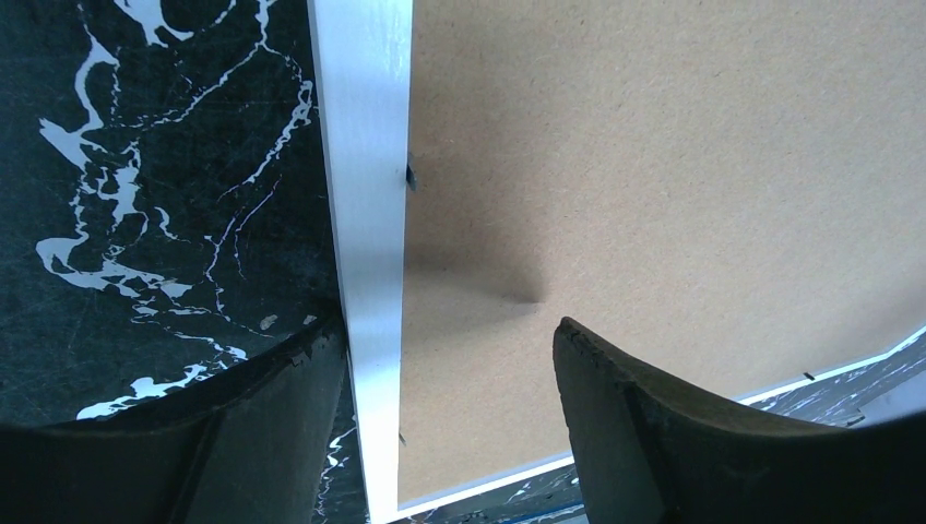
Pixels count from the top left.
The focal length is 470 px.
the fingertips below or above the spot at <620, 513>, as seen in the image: above
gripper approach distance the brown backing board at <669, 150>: 2.2cm
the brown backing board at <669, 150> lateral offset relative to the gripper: right 6.0cm
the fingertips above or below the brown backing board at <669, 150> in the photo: below
